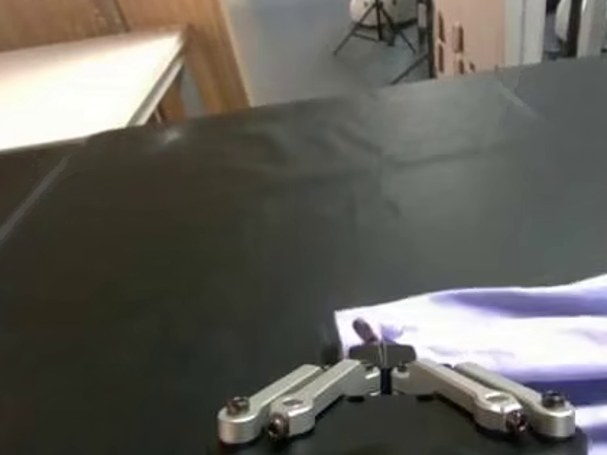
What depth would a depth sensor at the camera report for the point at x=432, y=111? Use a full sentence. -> From the viewpoint of this photo, the point at x=432, y=111 is 0.507 m away.
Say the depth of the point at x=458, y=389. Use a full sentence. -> The point at x=458, y=389 lies at roughly 0.163 m from the camera.
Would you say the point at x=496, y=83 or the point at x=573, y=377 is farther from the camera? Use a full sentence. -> Ranking the point at x=496, y=83 and the point at x=573, y=377 by depth, the farther comes out as the point at x=496, y=83.
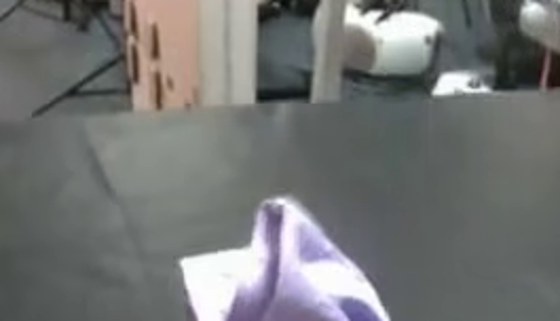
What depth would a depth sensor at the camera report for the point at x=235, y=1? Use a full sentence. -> From the viewpoint of this photo, the point at x=235, y=1 is 1.323 m away.
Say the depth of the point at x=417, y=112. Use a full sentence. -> The point at x=417, y=112 lies at roughly 0.654 m from the camera.
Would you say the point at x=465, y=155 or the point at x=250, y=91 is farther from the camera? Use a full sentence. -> Ranking the point at x=465, y=155 and the point at x=250, y=91 by depth, the farther comes out as the point at x=250, y=91.
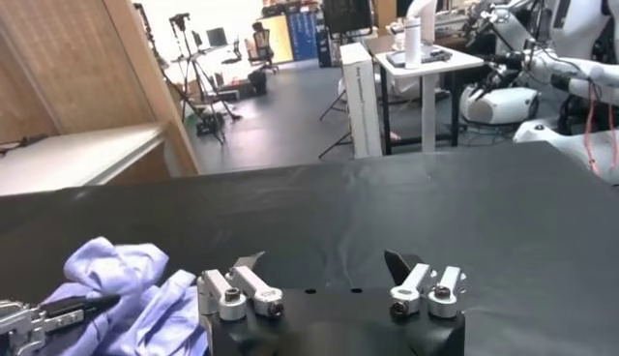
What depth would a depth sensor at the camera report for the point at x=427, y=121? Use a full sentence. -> From the viewpoint of this photo, the point at x=427, y=121 is 1.508 m away.
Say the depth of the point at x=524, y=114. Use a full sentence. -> The point at x=524, y=114 lies at roughly 2.448 m from the camera.
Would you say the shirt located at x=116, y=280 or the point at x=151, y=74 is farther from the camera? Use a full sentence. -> Ranking the shirt located at x=116, y=280 and the point at x=151, y=74 by depth, the farther comes out as the point at x=151, y=74.
